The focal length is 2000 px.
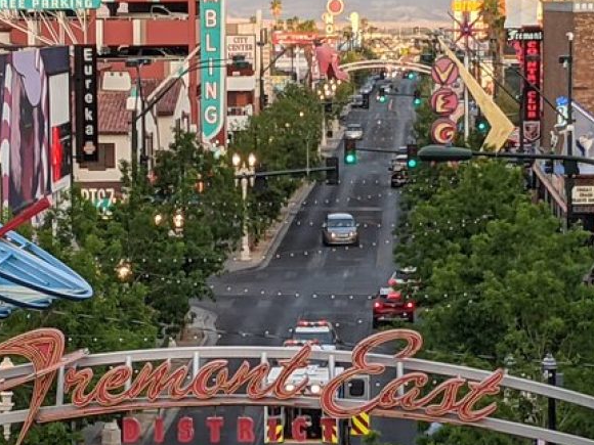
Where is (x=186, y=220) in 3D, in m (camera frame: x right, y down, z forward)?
(-3.68, -0.07, 66.96)

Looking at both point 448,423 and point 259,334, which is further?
point 259,334

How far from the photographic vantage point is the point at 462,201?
61.6m

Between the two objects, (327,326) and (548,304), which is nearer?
(548,304)

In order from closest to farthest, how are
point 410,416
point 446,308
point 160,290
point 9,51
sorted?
point 410,416
point 446,308
point 160,290
point 9,51

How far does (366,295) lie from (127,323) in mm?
32901

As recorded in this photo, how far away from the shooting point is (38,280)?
35.2 m

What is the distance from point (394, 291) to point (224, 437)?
57.4ft

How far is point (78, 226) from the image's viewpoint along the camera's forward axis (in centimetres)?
5105

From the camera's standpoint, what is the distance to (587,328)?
37.9m

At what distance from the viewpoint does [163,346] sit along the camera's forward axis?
6171cm

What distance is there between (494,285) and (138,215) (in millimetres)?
22516

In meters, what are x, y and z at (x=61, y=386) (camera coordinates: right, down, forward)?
(-3.49, 2.43, 29.71)

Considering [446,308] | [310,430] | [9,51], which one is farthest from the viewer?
[9,51]

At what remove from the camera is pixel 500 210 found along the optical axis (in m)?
59.3

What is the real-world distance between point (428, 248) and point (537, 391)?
3234 centimetres

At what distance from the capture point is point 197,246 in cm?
6425

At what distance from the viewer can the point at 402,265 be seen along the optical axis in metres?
64.0

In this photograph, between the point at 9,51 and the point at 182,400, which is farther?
the point at 9,51

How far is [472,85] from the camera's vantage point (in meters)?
73.4

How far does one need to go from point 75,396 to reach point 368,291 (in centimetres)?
5022

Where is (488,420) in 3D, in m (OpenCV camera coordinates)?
(2.75, 2.87, 28.81)

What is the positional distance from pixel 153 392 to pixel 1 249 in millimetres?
7596
